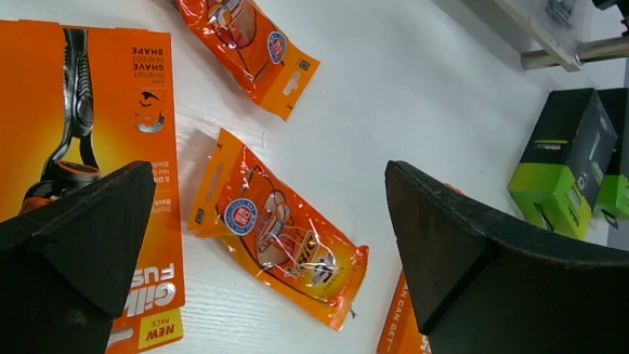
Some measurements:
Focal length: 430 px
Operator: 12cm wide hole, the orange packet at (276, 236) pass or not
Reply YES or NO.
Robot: YES
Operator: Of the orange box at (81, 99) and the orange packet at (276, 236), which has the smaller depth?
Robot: The orange box
